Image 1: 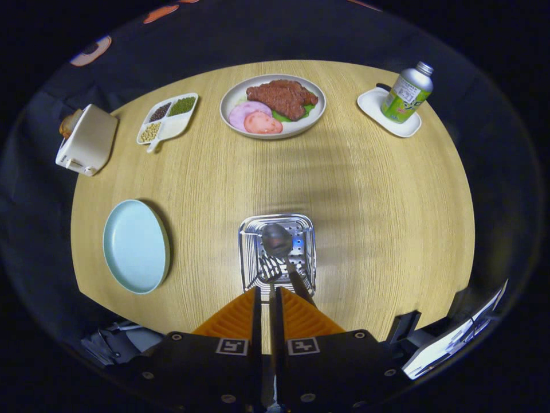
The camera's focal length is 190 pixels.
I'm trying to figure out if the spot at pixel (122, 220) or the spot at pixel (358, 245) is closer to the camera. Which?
The spot at pixel (358, 245).

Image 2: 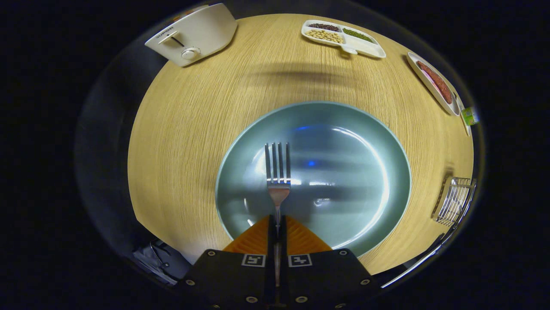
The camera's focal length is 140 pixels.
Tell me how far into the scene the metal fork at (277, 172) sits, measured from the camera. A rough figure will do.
6 inches.

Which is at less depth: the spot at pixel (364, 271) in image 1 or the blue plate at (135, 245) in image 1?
The spot at pixel (364, 271) in image 1.

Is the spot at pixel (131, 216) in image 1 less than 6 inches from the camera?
No.

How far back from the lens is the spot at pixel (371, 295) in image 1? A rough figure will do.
10 inches.

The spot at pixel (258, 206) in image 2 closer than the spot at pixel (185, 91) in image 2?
Yes.

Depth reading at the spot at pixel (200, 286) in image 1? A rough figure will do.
11 inches.

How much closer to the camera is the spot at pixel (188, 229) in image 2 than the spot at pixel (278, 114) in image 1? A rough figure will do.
6 inches.

